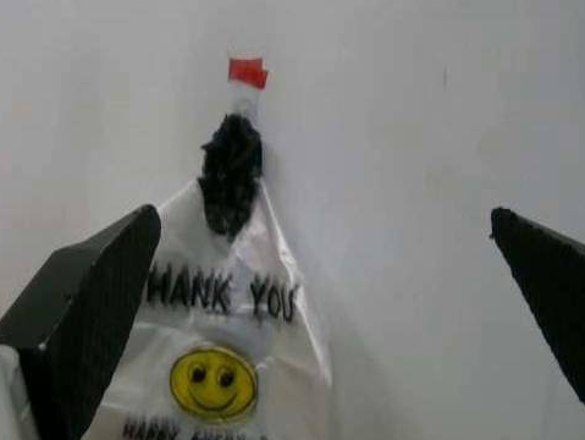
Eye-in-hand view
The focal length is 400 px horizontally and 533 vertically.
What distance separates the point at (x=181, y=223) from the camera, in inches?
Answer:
20.4
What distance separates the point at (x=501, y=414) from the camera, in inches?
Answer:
17.8
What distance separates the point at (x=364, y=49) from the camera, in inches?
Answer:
20.5
